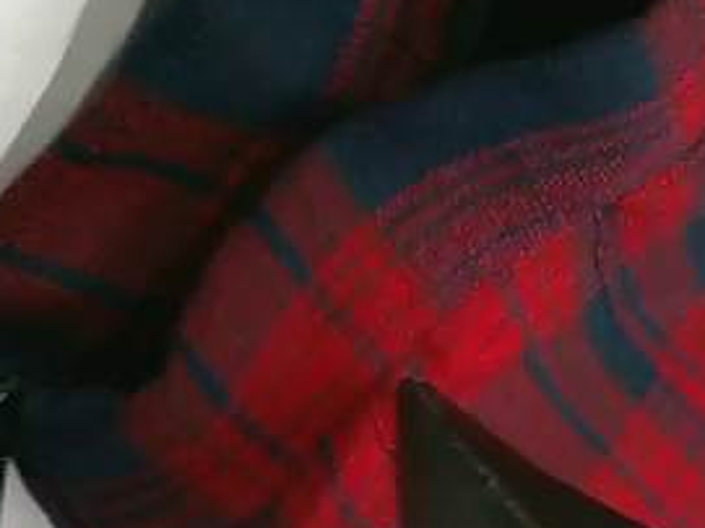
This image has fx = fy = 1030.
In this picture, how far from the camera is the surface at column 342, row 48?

13.5 cm

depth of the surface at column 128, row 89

13.1 cm

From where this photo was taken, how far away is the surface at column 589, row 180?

13.4 cm

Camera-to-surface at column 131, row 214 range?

13.3 cm

